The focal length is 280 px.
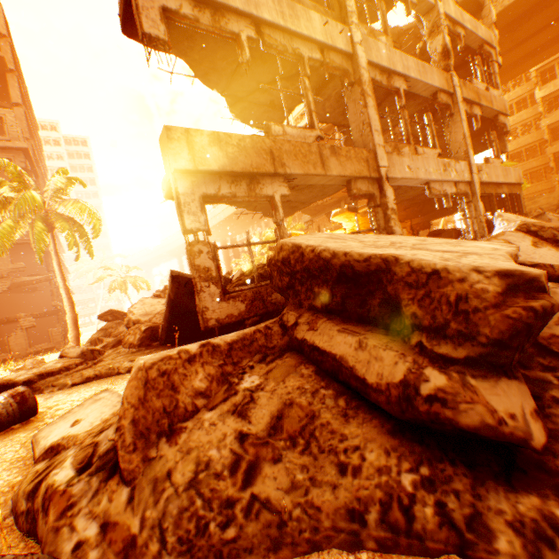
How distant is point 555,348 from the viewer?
2.41 meters

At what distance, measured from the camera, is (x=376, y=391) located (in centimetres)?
229

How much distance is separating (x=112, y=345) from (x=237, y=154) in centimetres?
761

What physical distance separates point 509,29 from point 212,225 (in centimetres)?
5226

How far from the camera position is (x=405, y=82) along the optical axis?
26.7 ft

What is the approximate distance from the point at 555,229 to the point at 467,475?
656cm

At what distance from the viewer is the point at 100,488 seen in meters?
2.33

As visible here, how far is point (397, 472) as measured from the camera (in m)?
1.96

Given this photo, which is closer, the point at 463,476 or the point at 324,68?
the point at 463,476

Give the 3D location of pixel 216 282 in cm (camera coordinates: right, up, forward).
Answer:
(-98, -5, 444)

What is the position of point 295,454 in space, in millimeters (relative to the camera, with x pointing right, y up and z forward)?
(128, -1439, 2322)

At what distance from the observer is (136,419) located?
257 cm

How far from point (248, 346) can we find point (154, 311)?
6991 mm

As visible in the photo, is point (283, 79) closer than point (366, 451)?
No

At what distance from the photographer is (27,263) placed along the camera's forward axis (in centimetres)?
2839

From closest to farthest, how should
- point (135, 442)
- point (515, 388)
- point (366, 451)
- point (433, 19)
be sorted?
point (515, 388) → point (366, 451) → point (135, 442) → point (433, 19)

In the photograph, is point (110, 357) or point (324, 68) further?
point (110, 357)

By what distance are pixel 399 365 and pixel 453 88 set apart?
444 inches

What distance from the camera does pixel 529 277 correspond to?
6.36 feet

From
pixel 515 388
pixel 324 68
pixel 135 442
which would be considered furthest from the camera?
pixel 324 68

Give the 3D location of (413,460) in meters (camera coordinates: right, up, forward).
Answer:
(0.96, -1.29, 2.01)

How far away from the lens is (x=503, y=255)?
262cm

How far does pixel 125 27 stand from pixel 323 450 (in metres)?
7.52
